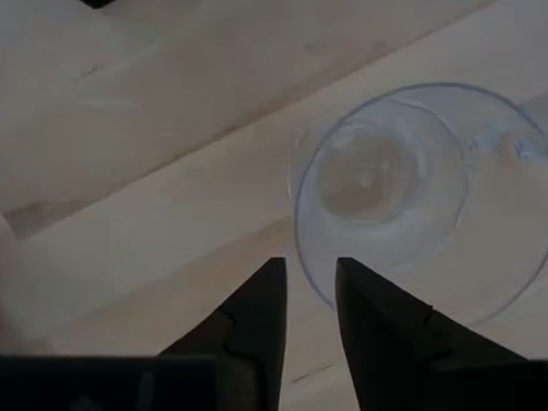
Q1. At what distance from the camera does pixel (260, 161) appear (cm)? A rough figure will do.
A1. 20 centimeters.

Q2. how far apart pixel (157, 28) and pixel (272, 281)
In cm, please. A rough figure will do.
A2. 14 centimeters.

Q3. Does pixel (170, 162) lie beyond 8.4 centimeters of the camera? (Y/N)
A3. Y.

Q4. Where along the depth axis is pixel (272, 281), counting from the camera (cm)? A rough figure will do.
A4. 9 centimeters.

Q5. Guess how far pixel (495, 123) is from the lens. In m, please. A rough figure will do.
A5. 0.19 meters.

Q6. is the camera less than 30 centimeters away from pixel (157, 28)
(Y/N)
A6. Y.

